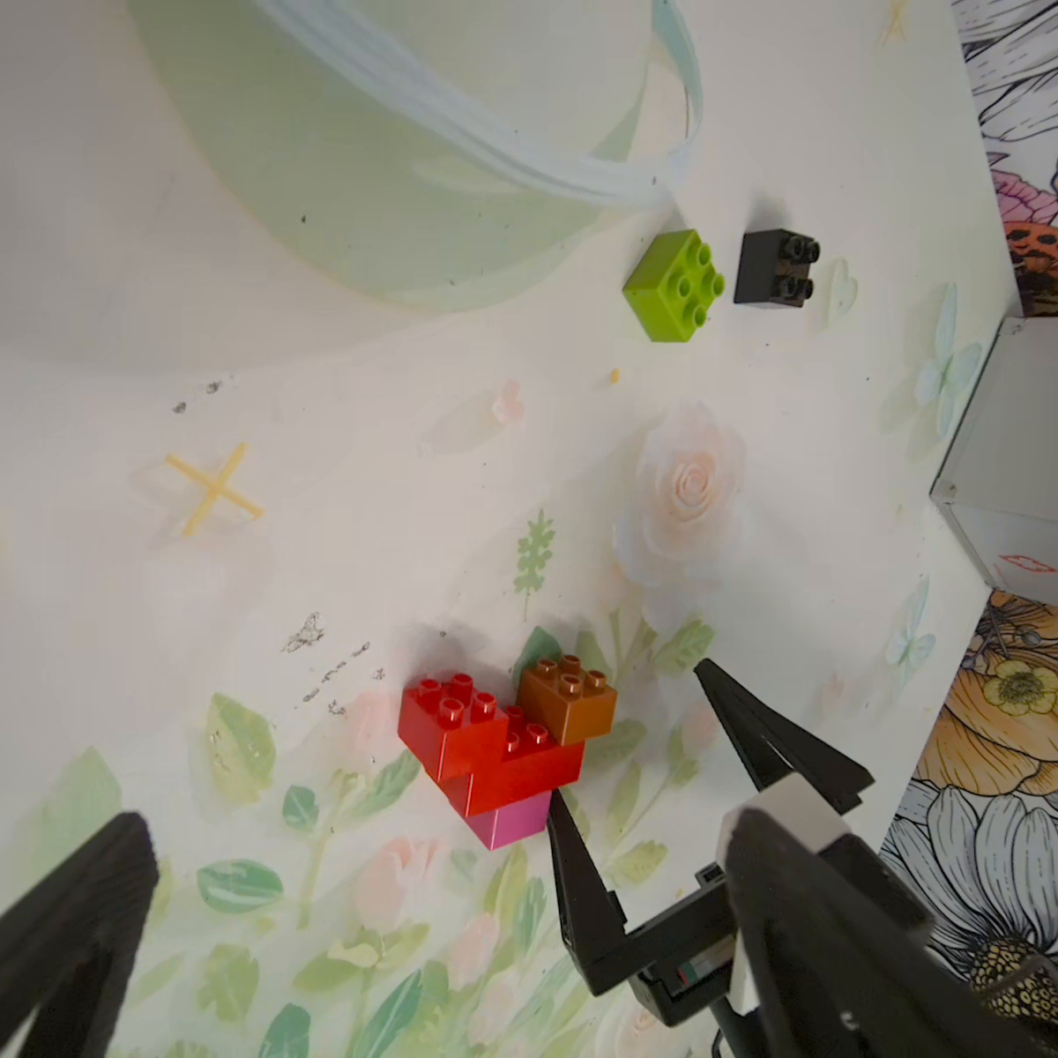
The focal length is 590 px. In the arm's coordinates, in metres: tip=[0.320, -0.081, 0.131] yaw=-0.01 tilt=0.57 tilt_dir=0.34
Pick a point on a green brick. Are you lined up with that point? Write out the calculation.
Green brick: at (673, 288)
Spot straight below the gripper: (252, 577)
Offset right in the image ≈ 0.179 m
Offset up in the image ≈ 0.090 m
Image right, in the arm's axes = (cos(yaw), sin(yaw)) = (cos(-0.01), sin(-0.01)) = (1.000, -0.010)
Image up, in the arm's axes = (-sin(yaw), cos(yaw)) = (0.010, 1.000)
Move = offset right · image right + offset up · image up = 0.179 · (1.000, -0.010) + 0.090 · (0.010, 1.000) = (0.180, 0.088) m
Goal = tip + move = (0.320, -0.081) + (0.180, 0.088) = (0.500, 0.007) m
Distance to move = √(0.180² + 0.088²) = 0.200 m
Lined up (within 0.02 m)? 0.200 ≥ 0.02, so no
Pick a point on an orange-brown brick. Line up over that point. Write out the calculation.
Orange-brown brick: at (567, 699)
Spot straight below the gripper: (252, 577)
Offset right in the image ≈ 0.120 m
Offset up in the image ≈ -0.069 m
Image right, in the arm's axes = (cos(yaw), sin(yaw)) = (cos(-0.01), sin(-0.01)) = (1.000, -0.010)
Image up, in the arm's axes = (-sin(yaw), cos(yaw)) = (0.010, 1.000)
Move = offset right · image right + offset up · image up = 0.120 · (1.000, -0.010) + (-0.069) · (0.010, 1.000) = (0.119, -0.070) m
Goal = tip + move = (0.320, -0.081) + (0.119, -0.070) = (0.439, -0.151) m
Distance to move = √(0.119² + (-0.070)²) = 0.138 m
Lined up before the move (within 0.02 m)? 0.138 ≥ 0.02, so no
